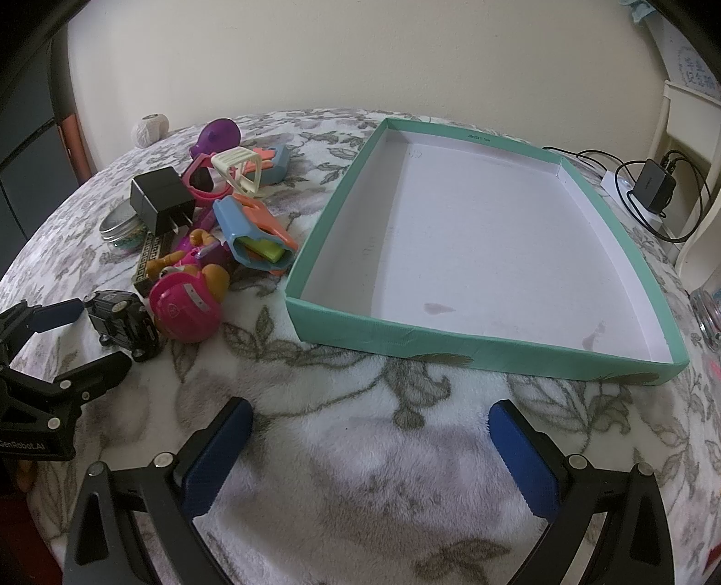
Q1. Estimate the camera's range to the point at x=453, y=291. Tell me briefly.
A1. Somewhere near 14.5 cm.

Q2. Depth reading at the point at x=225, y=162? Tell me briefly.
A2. Somewhere near 18.3 cm.

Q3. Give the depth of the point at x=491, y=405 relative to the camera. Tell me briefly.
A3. Somewhere near 10.4 cm.

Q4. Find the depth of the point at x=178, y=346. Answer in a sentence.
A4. It's about 12.7 cm away.

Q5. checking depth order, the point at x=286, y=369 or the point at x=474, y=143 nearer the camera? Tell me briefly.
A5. the point at x=286, y=369

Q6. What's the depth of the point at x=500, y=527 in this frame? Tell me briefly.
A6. Looks like 6.8 cm.

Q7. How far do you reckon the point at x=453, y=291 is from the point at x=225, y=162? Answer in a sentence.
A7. I get 18.6 cm.

